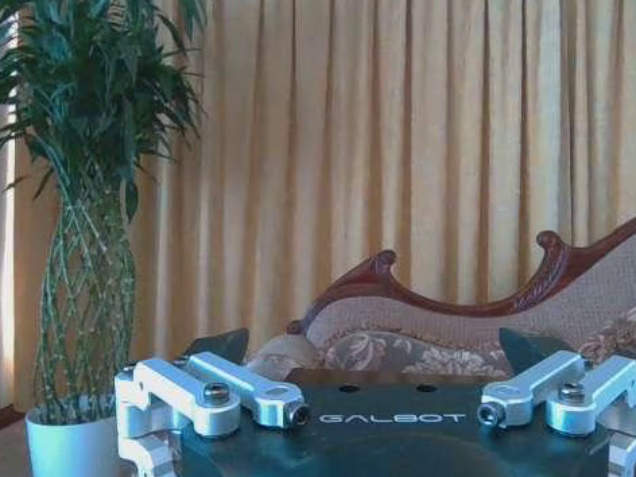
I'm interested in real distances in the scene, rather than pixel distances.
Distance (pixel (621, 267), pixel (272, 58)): 5.4 ft.
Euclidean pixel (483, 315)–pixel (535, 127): 3.1 ft.
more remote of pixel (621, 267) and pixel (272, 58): Pixel (272, 58).
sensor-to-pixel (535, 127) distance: 7.2 ft.
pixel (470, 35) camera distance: 7.4 ft.
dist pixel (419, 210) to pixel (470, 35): 2.6 ft.
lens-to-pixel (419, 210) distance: 7.6 ft.
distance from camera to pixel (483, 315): 5.8 ft.
